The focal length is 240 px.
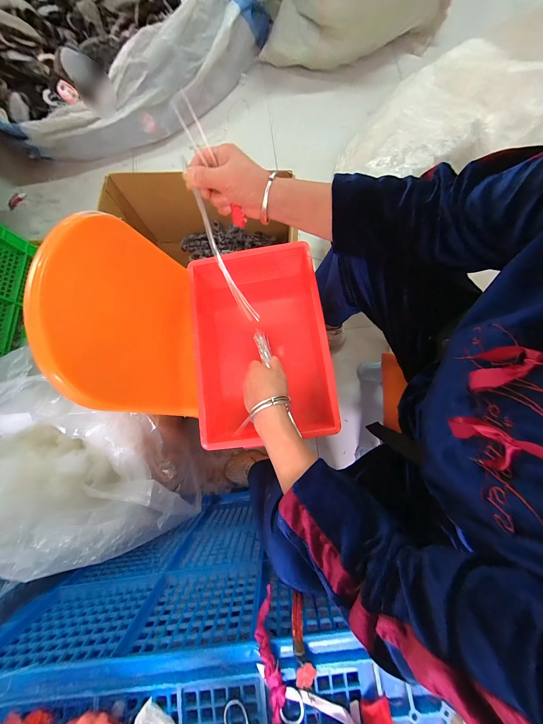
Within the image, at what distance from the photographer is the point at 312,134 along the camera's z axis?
1.073 m

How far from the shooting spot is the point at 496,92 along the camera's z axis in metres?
0.625

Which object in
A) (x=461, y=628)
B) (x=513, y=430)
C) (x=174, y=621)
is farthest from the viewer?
(x=174, y=621)

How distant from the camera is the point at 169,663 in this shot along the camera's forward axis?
11.11 inches

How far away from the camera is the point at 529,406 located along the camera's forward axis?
213mm

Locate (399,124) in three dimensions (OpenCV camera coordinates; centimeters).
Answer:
(34.5, -63.8, 64.8)

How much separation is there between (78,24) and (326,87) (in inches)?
38.77

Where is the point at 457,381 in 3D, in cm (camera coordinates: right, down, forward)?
(23.6, 2.5, 30.6)

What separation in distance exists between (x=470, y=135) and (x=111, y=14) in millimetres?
1535

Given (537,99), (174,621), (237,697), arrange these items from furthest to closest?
(537,99) > (174,621) > (237,697)

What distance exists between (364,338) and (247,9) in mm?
1303

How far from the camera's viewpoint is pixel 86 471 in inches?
21.61

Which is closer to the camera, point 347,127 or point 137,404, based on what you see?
point 137,404

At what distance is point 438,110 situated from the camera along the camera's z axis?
67.2 cm

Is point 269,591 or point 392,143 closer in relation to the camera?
point 269,591

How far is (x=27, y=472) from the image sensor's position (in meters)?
0.513

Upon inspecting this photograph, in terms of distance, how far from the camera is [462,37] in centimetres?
109.2

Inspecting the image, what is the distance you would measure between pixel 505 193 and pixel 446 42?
5.323 ft

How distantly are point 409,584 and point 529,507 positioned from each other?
0.391 feet

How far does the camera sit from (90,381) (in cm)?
31.2

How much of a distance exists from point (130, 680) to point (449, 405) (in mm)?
499

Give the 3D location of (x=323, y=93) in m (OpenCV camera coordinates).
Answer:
(0.221, -1.148, 1.031)

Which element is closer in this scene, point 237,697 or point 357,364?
point 237,697
